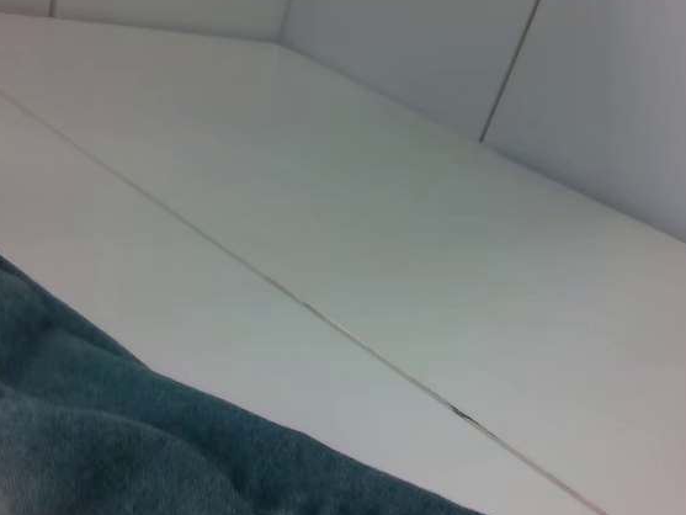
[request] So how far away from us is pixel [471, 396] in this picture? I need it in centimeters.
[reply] 41.4 cm
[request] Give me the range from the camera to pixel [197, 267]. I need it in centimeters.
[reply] 44.9 cm
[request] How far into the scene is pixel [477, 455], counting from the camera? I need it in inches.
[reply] 14.4 in
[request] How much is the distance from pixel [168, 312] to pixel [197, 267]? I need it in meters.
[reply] 0.060 m
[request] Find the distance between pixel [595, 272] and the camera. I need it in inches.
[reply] 26.9 in
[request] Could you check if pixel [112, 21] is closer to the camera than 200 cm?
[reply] yes
